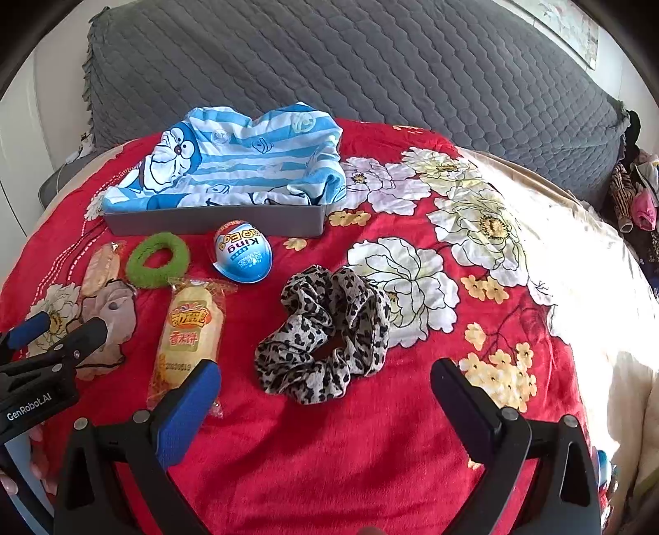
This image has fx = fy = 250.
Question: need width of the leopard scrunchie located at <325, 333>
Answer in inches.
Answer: ~2.6 inches

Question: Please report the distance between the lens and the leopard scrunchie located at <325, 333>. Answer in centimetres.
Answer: ~16.5 centimetres

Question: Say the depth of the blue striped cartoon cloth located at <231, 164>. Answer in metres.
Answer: ~0.345 metres

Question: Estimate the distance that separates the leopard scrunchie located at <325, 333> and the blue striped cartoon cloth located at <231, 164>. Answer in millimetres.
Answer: ~326 millimetres

